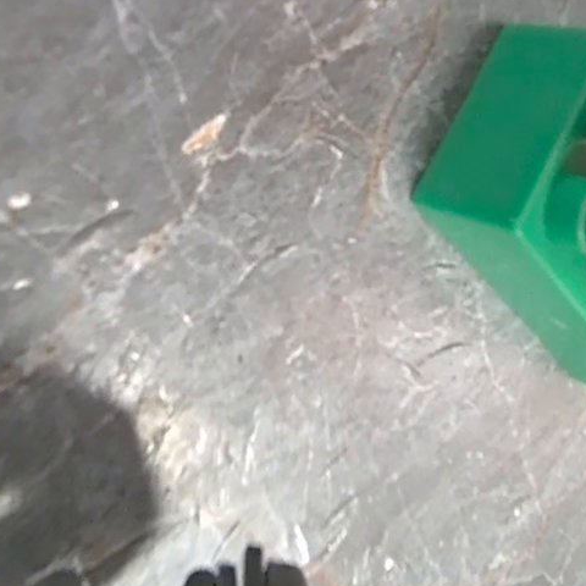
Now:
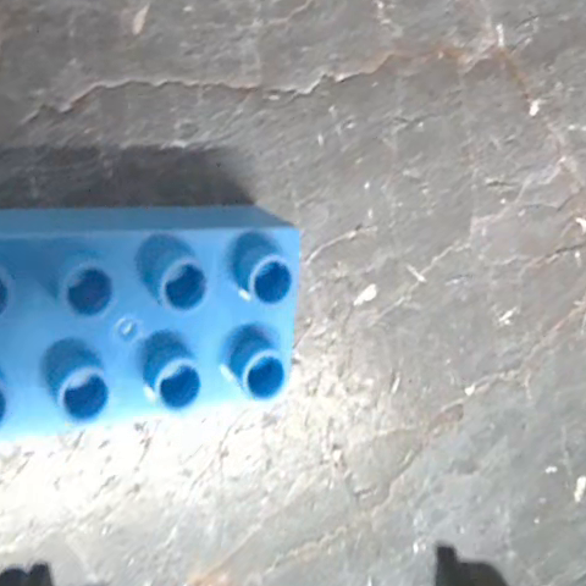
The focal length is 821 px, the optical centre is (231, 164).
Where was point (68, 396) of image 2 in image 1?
out of view
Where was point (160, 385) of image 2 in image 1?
out of view
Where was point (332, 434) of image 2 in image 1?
out of view
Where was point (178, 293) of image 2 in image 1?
out of view
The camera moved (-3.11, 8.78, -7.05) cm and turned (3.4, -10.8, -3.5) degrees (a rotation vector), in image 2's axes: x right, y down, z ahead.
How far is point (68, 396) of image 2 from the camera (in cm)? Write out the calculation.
In image 1: out of view, so can't triangulate
Depth ≈ 13.3 cm
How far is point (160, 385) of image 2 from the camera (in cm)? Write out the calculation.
In image 1: out of view, so can't triangulate
Depth ≈ 13.9 cm
